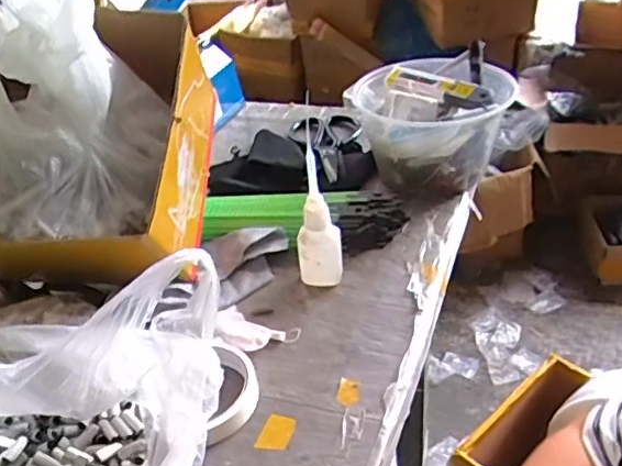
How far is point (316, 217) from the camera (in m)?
0.51
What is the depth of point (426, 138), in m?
0.58
